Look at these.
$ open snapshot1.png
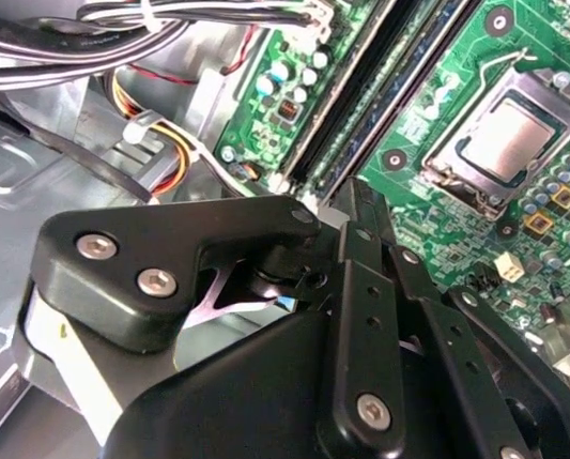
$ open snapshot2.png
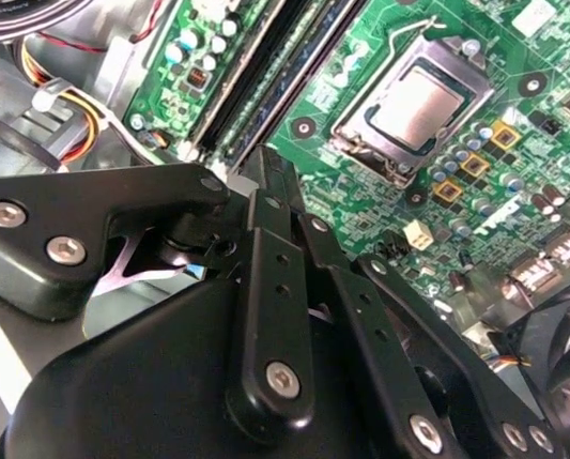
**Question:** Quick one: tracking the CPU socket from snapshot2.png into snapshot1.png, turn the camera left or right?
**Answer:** right

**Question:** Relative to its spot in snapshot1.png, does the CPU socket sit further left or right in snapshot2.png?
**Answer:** left

